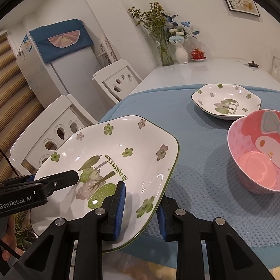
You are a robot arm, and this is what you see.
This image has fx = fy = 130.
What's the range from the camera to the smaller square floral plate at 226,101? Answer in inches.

Around 11.6 in

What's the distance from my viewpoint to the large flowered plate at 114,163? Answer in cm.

Around 15.6 cm

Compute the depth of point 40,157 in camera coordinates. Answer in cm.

Around 34.8 cm

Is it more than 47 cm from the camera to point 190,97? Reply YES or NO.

NO

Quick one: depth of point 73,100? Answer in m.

Around 0.482 m

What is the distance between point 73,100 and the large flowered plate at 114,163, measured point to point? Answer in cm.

Around 45.3 cm

